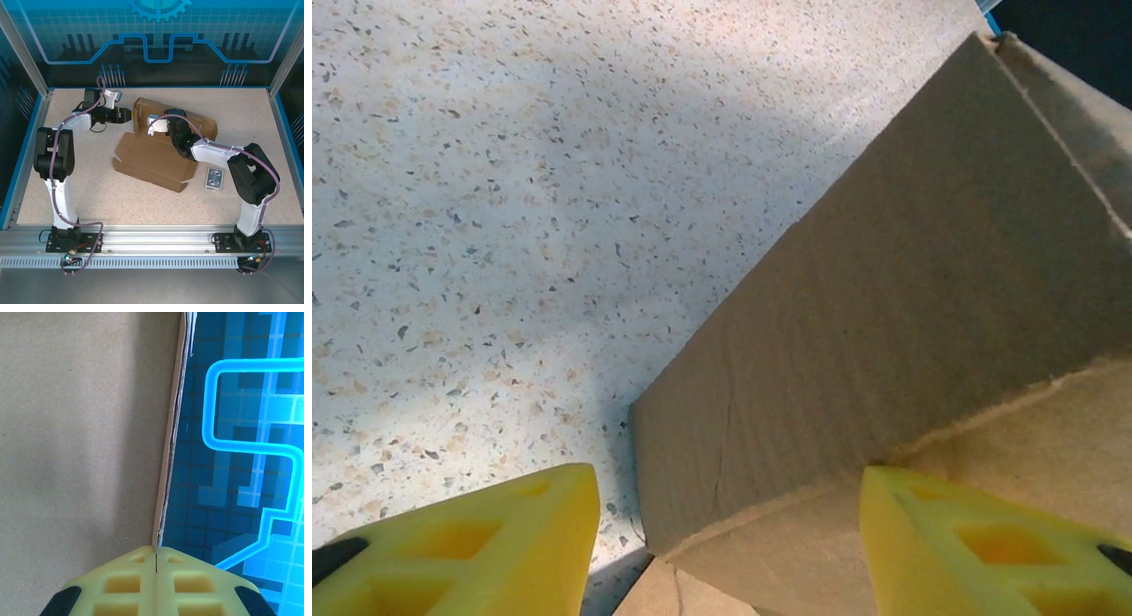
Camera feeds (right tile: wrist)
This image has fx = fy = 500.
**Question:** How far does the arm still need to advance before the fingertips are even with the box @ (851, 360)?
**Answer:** about 16 millimetres

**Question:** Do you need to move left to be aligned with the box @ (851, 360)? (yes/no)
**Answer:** no

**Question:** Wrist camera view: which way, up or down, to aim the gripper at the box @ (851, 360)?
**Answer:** up

